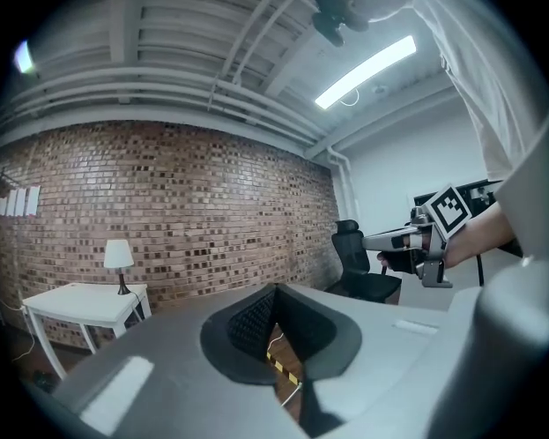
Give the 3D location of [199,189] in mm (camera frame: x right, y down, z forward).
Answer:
(-725, -285, 1168)

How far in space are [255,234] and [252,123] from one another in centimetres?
157.0

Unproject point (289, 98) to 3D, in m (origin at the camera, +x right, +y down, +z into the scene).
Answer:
(0.220, -1.779, 1.526)

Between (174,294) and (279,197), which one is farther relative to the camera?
(279,197)

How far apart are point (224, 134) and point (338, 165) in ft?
6.650

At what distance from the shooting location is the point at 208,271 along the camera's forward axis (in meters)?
1.096

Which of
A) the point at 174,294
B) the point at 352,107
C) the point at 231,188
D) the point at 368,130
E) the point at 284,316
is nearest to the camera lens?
the point at 284,316

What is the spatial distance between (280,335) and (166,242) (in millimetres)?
1431

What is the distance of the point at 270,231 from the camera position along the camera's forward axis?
156.2cm

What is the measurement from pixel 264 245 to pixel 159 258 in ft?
3.408

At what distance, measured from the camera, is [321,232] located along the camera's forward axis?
2.135m

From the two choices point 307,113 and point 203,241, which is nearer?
point 203,241

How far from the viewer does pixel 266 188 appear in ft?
5.365

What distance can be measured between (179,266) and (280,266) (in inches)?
42.74

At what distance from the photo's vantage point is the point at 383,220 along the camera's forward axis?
1.849m

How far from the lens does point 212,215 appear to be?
3.968 feet

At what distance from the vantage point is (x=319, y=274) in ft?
6.393

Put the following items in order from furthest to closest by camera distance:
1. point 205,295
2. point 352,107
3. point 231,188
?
1. point 352,107
2. point 231,188
3. point 205,295

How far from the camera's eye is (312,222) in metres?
2.040

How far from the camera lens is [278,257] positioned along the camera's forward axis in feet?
5.128

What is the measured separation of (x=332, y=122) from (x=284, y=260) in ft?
8.370

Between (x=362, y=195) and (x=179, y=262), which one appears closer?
(x=179, y=262)

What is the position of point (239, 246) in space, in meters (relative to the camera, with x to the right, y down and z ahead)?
(-0.359, 0.275, 1.314)
